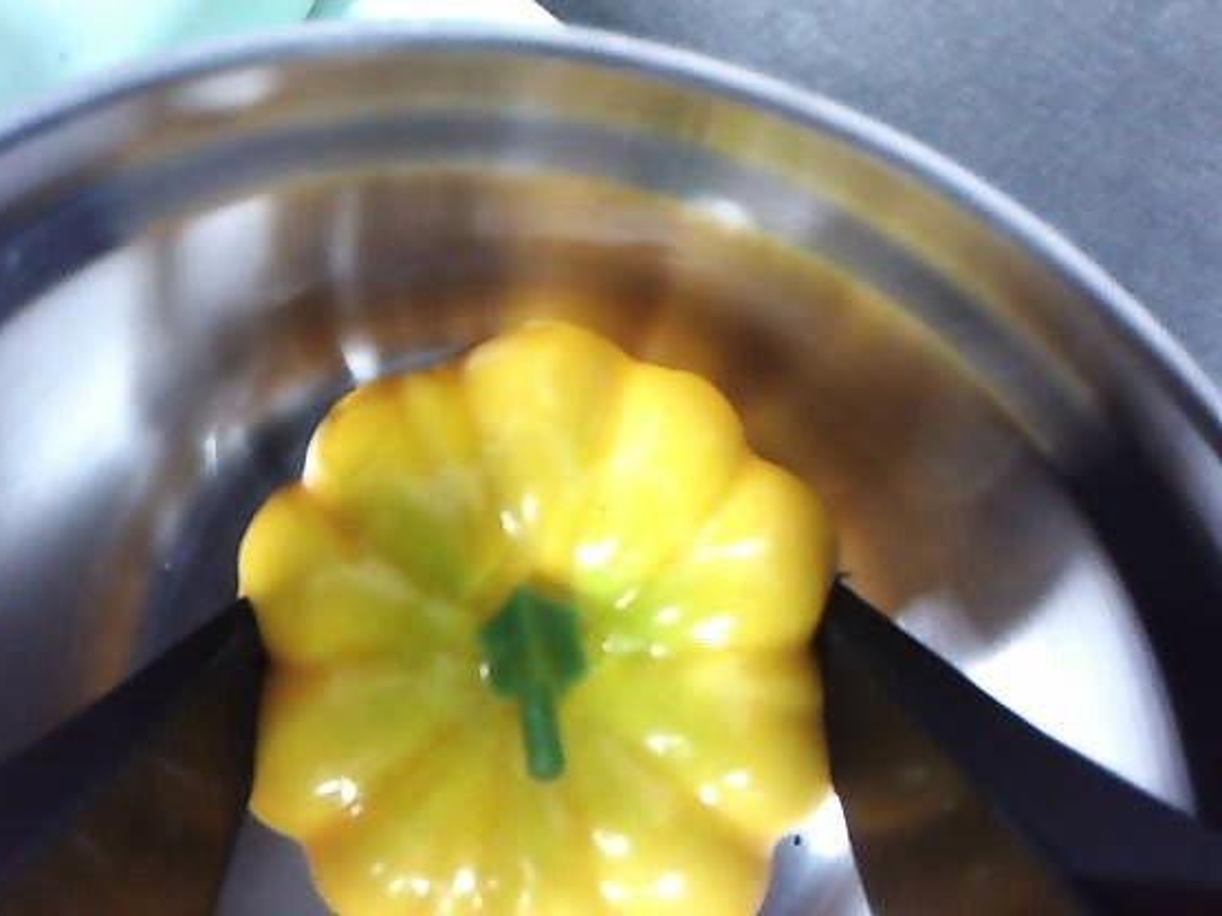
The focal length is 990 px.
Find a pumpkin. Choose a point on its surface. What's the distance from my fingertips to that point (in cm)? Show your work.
Where the fingertips would meet: at (542, 622), depth ≈ 12.3 cm
Pumpkin: at (540, 628), depth ≈ 10.4 cm
Forward = object depth - fingertip depth = 10.4 - 12.3 = -1.9 cm
Right of the fingertips ≈ 0.0 cm
Down from the fingertips ≈ -0.4 cm
Straight-line distance = sqrt(forward^2 + right^2 + down^2) = sqrt((-1.9)^2 + 0.0^2 + (-0.4)^2) = 1.9 cm
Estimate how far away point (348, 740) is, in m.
0.10
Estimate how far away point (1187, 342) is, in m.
0.21
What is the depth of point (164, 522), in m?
0.14
